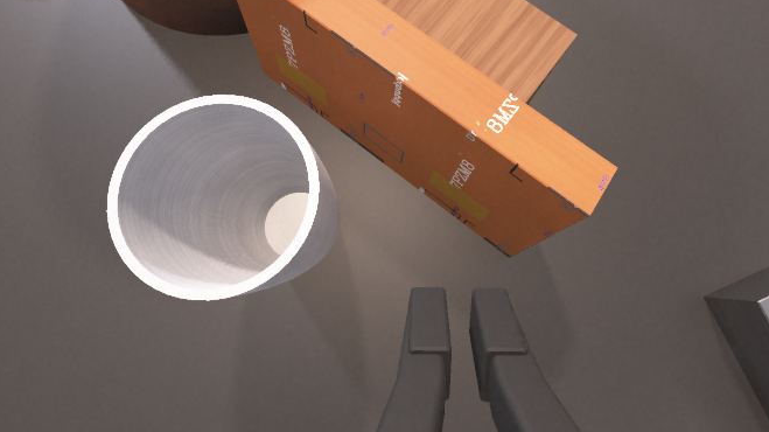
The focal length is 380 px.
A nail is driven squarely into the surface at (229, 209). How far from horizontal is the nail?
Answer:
Roughly 9°.
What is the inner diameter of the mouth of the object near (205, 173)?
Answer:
Roughly 0.06 m.
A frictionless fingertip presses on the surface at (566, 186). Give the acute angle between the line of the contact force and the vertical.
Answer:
Roughly 12°.
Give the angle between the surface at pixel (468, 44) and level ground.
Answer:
Roughly 0°.
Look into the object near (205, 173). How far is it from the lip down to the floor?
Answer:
Roughly 0.09 m.
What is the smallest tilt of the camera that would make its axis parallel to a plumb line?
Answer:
Roughly 9°.
